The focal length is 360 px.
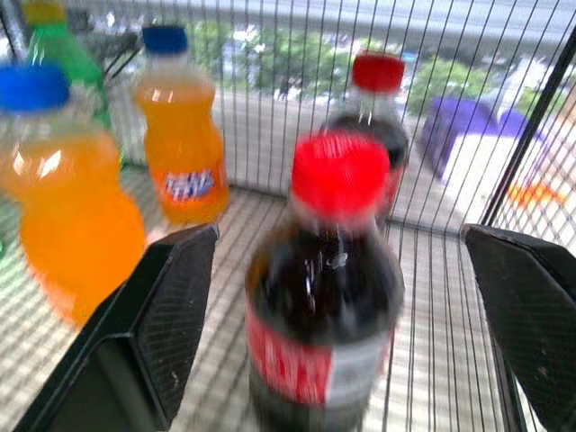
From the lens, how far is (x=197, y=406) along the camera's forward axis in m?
0.192

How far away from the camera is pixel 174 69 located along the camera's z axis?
10.23 inches

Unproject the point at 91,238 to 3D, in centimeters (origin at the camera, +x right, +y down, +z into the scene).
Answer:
(-10.6, 1.3, 19.3)

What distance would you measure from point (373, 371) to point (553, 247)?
3.16 inches

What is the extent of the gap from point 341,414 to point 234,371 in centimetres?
8.7

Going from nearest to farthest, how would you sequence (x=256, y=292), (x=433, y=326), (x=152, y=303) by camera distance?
(x=152, y=303) → (x=256, y=292) → (x=433, y=326)

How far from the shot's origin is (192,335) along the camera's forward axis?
3.17 inches

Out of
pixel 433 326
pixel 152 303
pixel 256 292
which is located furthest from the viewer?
pixel 433 326

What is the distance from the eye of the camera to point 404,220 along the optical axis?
340 millimetres

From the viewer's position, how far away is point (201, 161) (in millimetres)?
300

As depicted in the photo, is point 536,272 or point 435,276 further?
point 435,276

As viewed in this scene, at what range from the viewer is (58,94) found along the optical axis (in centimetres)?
16.3

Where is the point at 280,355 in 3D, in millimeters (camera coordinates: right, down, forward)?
(-1, 50, 124)

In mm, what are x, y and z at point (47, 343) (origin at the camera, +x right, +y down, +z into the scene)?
(-148, 81, 217)

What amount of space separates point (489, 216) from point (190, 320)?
1.069ft

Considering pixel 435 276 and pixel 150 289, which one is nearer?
pixel 150 289

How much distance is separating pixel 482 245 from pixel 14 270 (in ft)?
1.012

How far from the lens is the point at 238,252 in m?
0.288

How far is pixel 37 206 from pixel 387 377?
213 millimetres

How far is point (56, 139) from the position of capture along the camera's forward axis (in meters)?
0.164

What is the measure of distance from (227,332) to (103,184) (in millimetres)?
118

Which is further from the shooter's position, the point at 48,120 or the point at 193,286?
the point at 48,120

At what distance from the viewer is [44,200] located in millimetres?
165
